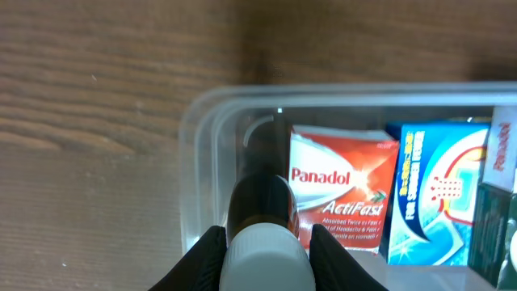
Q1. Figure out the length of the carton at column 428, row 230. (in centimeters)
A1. 10.1 centimetres

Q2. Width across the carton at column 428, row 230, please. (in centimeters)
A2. 5.7 centimetres

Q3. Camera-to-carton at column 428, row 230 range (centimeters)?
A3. 18.1 centimetres

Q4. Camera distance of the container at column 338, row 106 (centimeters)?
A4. 20.2 centimetres

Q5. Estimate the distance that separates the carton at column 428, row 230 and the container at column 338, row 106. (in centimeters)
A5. 10.8 centimetres

